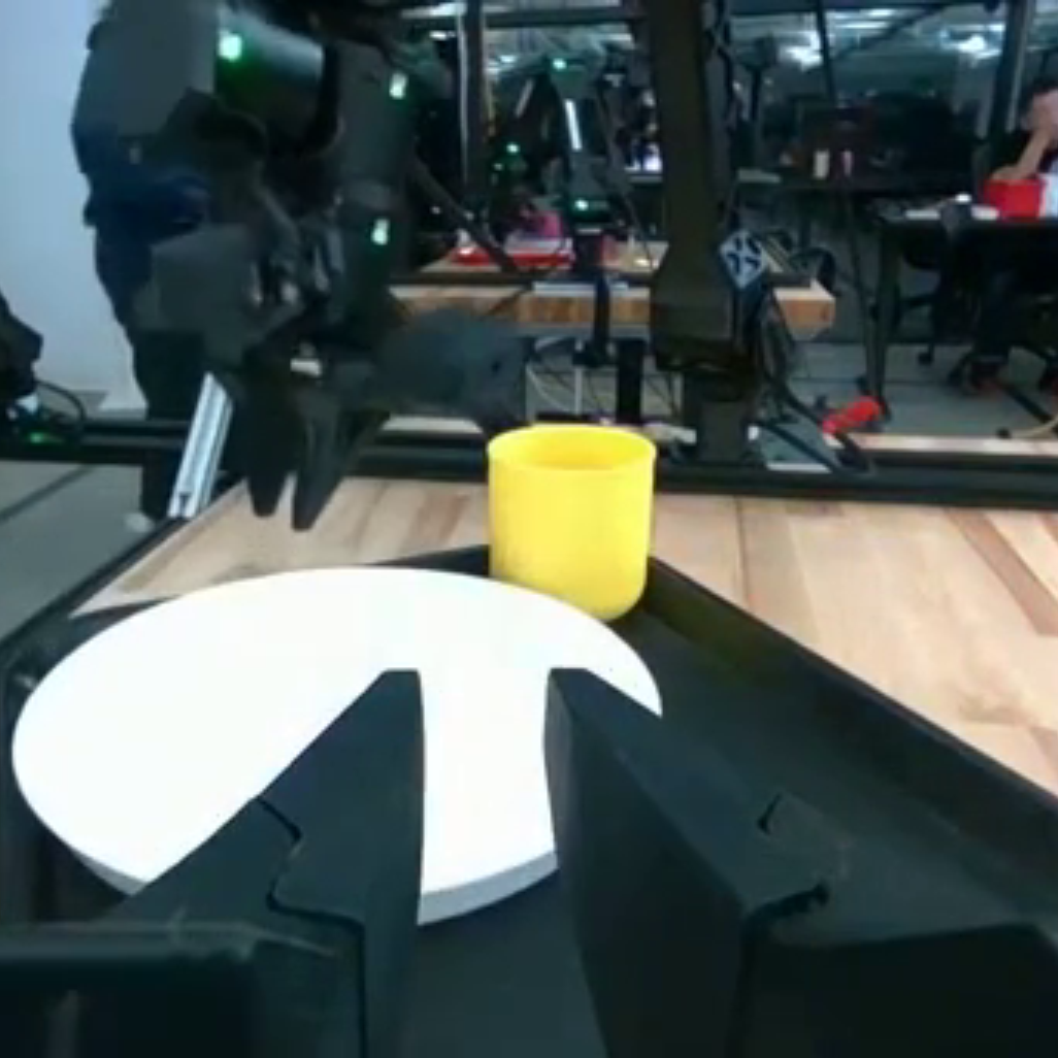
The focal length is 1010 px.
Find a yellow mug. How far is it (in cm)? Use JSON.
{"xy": [542, 493], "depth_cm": 50.6}
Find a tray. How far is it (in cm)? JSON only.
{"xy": [904, 799], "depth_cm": 38.0}
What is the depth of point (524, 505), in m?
0.515
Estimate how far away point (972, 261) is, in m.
3.543
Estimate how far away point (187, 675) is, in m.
0.462
